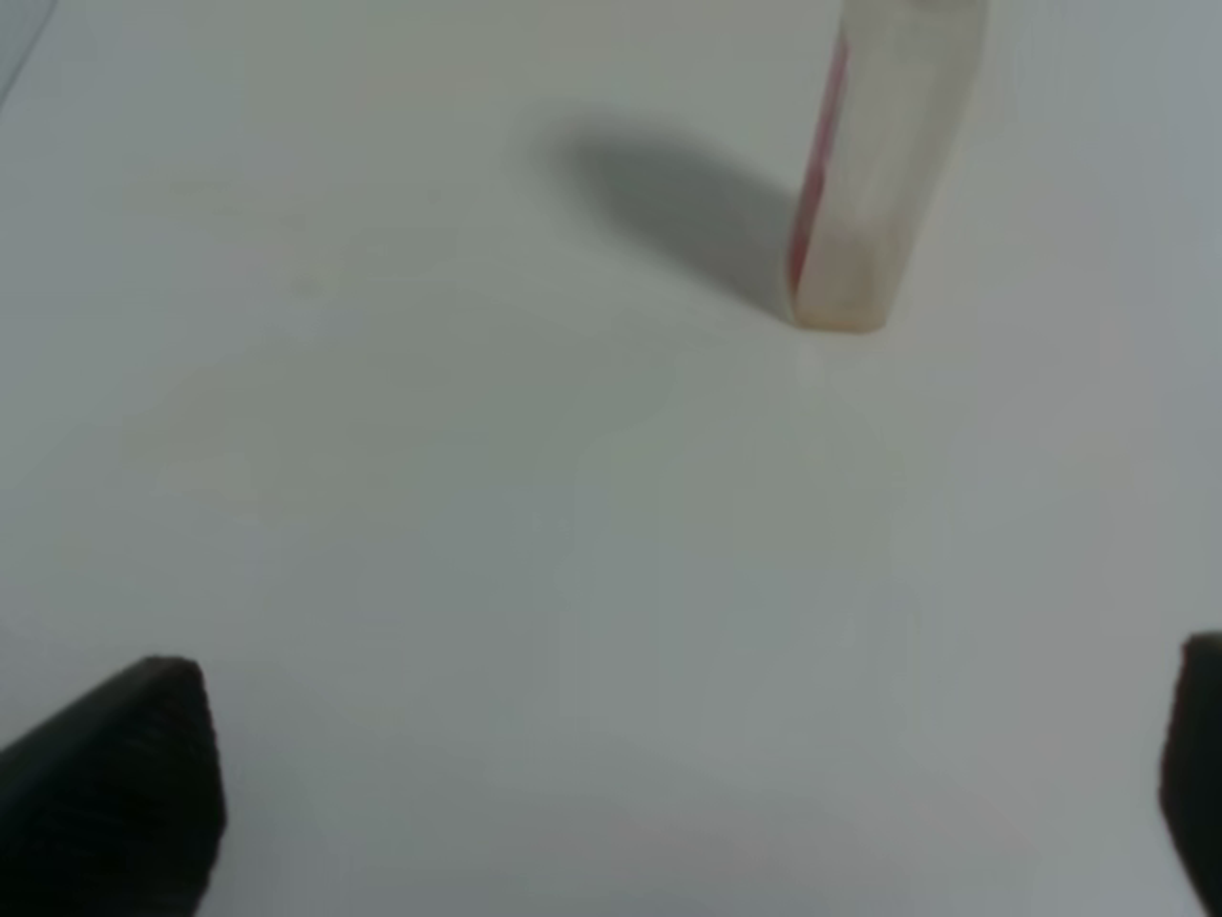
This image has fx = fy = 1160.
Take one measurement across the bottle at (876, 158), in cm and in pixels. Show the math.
True size ≈ 4.1 cm
Opposite edges: (815, 145), (939, 173)
Size in the image = √((939 - 815)² + (173 - 145)²) = 127 px
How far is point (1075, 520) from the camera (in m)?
0.392
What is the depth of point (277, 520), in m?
0.375
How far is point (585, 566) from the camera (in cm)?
37.0
